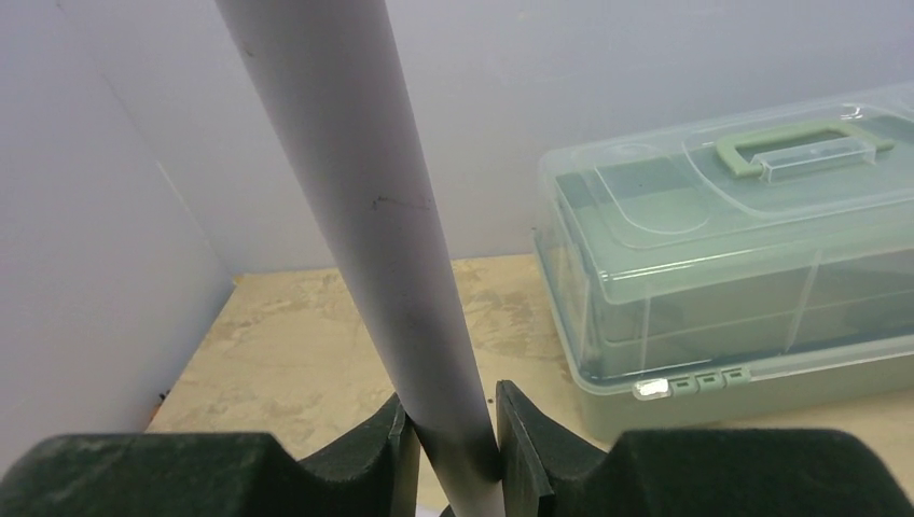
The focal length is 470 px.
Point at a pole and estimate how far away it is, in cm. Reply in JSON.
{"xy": [315, 43], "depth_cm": 4.9}
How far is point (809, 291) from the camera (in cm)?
31.7
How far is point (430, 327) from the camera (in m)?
0.081
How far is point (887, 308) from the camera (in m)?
0.332
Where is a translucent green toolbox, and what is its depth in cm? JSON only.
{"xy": [724, 226], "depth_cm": 32.0}
